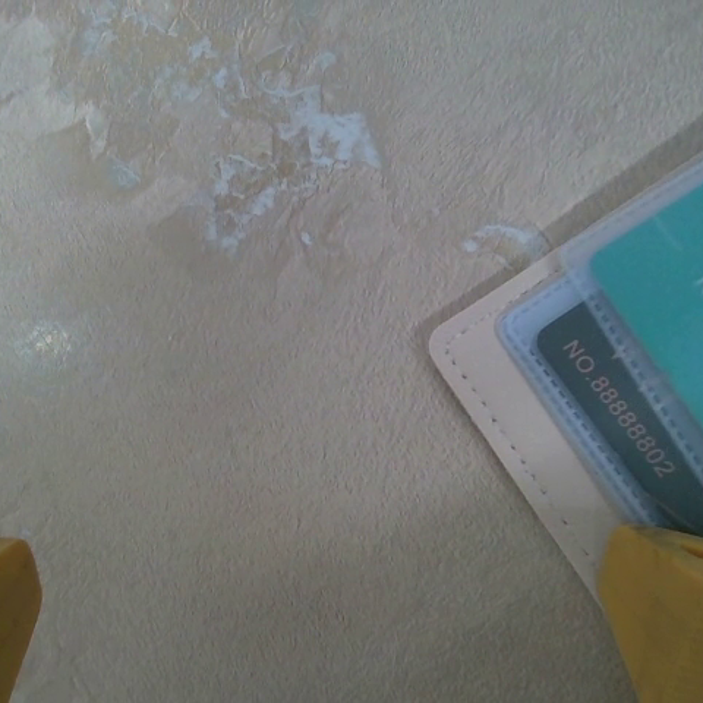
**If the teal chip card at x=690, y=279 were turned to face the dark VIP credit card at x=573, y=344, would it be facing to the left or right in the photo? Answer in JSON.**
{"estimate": "left"}

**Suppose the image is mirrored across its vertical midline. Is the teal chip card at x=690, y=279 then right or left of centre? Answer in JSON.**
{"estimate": "left"}

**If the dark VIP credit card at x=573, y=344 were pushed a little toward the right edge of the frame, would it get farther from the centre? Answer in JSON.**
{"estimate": "yes"}

